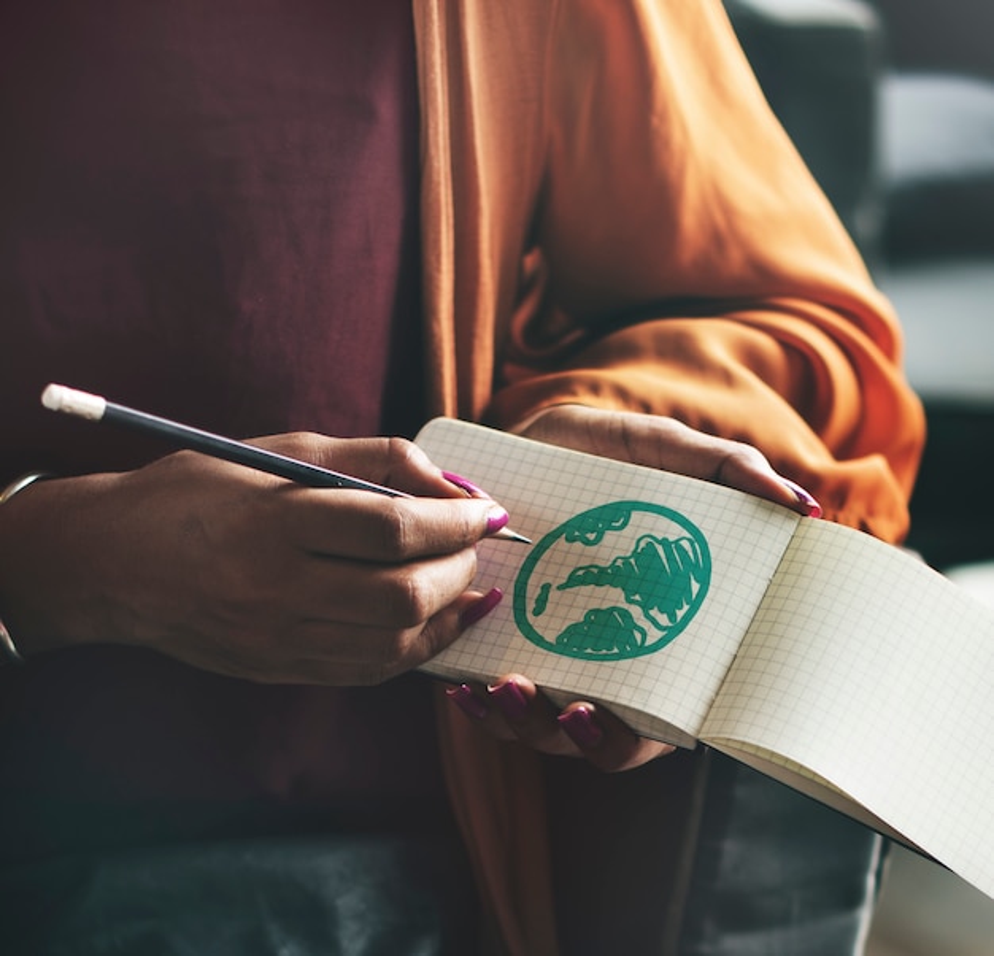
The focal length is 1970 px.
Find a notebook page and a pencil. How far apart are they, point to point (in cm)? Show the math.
Notebook page: pixel (612, 575), depth ≈ 71.6 cm
Pencil: pixel (218, 447), depth ≈ 65.1 cm
Offset across the image ≈ 14.1 cm
Depth offset = 71.6 − 65.1 = 6.5 cm
Total distance = √(offset across the image² + depth offset²) = √(14.1² + 6.5²) = 15.5 cm
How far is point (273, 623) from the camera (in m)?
0.700
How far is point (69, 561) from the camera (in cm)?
71.5
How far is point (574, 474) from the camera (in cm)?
73.6
